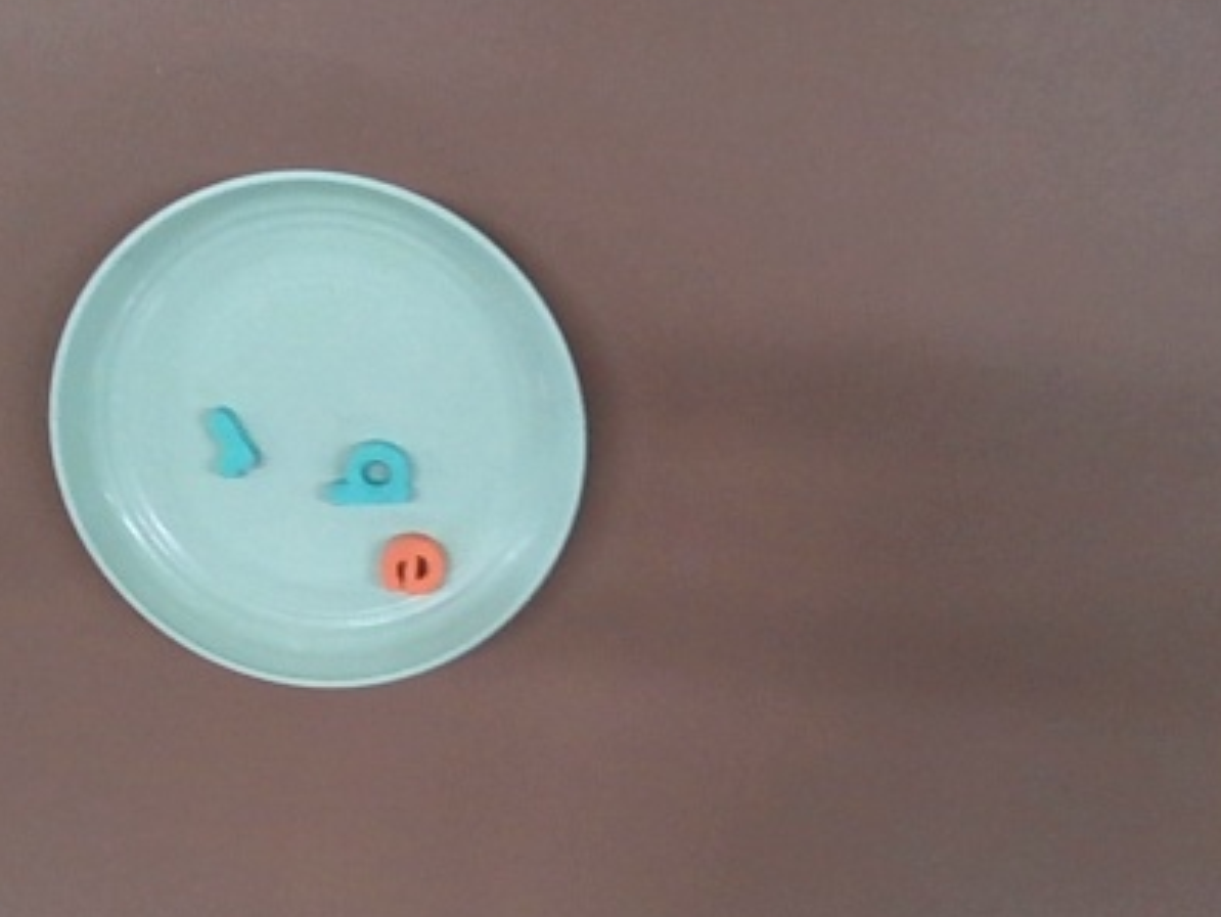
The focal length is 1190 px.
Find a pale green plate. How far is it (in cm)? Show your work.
Pixel: (335, 311)
Opposite edges: (53, 429), (584, 429)
Size in the image = 584 − 53 = 531 px
True size ≈ 19.7 cm
Depth = focal length × true size / size in the image = 1190 × 19.7 / 531 = 44.1 cm
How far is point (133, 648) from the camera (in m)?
0.51
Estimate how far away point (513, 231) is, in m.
0.44
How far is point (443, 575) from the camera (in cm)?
48.0
